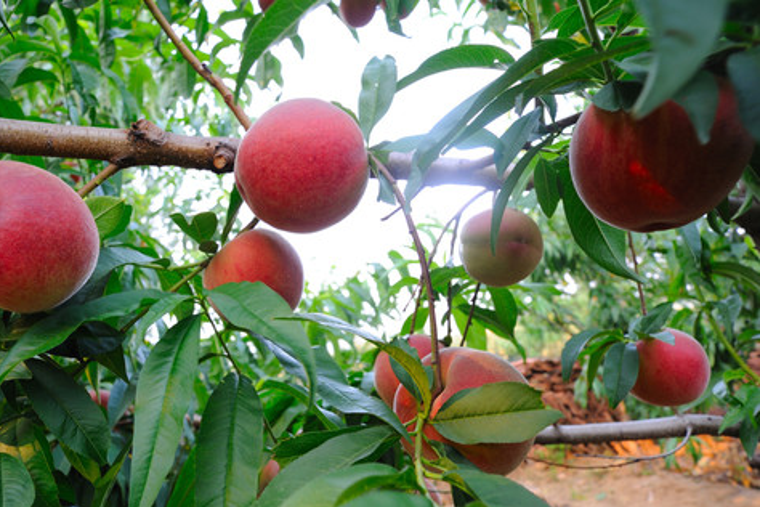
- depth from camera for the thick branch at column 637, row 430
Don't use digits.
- sixty-seven centimetres
